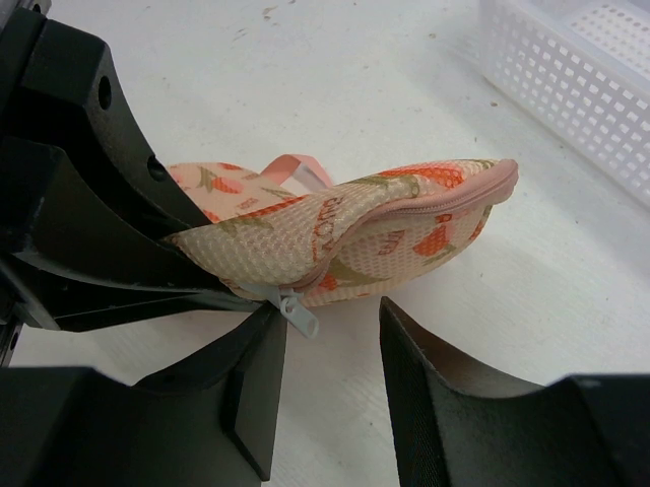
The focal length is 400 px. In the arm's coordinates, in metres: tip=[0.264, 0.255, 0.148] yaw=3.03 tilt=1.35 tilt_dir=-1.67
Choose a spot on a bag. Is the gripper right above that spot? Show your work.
Bag: pixel (360, 240)
Where the gripper would land: (329, 297)
Offset right in the picture ≈ 0.011 m
Offset up in the picture ≈ 0.011 m
Picture right, in the arm's axes = (cos(yaw), sin(yaw)) = (cos(3.03), sin(3.03)) = (-0.994, 0.111)
Picture up, in the arm's axes = (-sin(yaw), cos(yaw)) = (-0.111, -0.994)
Move = offset right · picture right + offset up · picture up = 0.011 · (-0.994, 0.111) + 0.011 · (-0.111, -0.994) = (-0.012, -0.010) m
Goal = tip + move = (0.264, 0.255) + (-0.012, -0.010) = (0.252, 0.245) m
Length of the move = √((-0.012)² + (-0.010)²) = 0.016 m
Lined up (within 0.02 m)? 0.016 < 0.02, so yes
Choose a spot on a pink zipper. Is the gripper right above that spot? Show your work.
Pink zipper: pixel (489, 188)
Where the gripper would land: (329, 297)
Offset right in the picture ≈ 0.054 m
Offset up in the picture ≈ 0.026 m
Picture right, in the arm's axes = (cos(yaw), sin(yaw)) = (cos(3.03), sin(3.03)) = (-0.994, 0.111)
Picture up, in the arm's axes = (-sin(yaw), cos(yaw)) = (-0.111, -0.994)
Move = offset right · picture right + offset up · picture up = 0.054 · (-0.994, 0.111) + 0.026 · (-0.111, -0.994) = (-0.057, -0.020) m
Goal = tip + move = (0.264, 0.255) + (-0.057, -0.020) = (0.207, 0.235) m
Length of the move = √((-0.057)² + (-0.020)²) = 0.060 m
Lined up (within 0.02 m)? 0.060 ≥ 0.02, so no
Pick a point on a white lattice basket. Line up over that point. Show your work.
White lattice basket: pixel (570, 60)
Where the gripper would land: (329, 297)
Offset right in the picture ≈ 0.160 m
Offset up in the picture ≈ 0.186 m
Picture right, in the arm's axes = (cos(yaw), sin(yaw)) = (cos(3.03), sin(3.03)) = (-0.994, 0.111)
Picture up, in the arm's axes = (-sin(yaw), cos(yaw)) = (-0.111, -0.994)
Move = offset right · picture right + offset up · picture up = 0.160 · (-0.994, 0.111) + 0.186 · (-0.111, -0.994) = (-0.180, -0.167) m
Goal = tip + move = (0.264, 0.255) + (-0.180, -0.167) = (0.084, 0.088) m
Length of the move = √((-0.180)² + (-0.167)²) = 0.246 m
Lined up already (within 0.02 m)? 0.246 ≥ 0.02, so no
